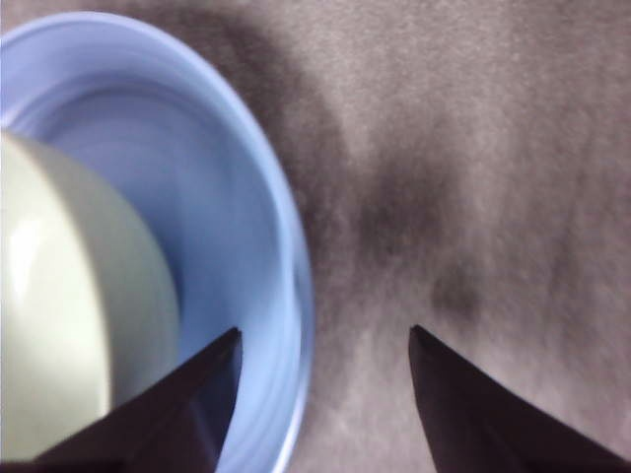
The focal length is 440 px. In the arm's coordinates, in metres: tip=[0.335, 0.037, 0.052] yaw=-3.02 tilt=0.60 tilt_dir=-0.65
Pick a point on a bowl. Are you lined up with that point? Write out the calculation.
Bowl: pixel (59, 315)
Where the gripper would land if lowered straight down: (359, 328)
Error right in the image ≈ -0.083 m
Error up in the image ≈ 0.004 m
Image right, in the arm's axes = (cos(yaw), sin(yaw)) = (cos(-3.02), sin(-3.02)) = (-0.993, -0.121)
Image up, in the arm's axes = (-sin(yaw), cos(yaw)) = (0.121, -0.993)
Move = error right × image right + error up × image up = -0.083 × (-0.993, -0.121) + 0.004 × (0.121, -0.993) = (0.083, 0.006) m
Target = tip + move = (0.335, 0.037) + (0.083, 0.006) = (0.418, 0.043) m
Distance to move = √(0.083² + 0.006²) = 0.083 m
Lined up (within 0.02 m)? 0.083 ≥ 0.02, so no
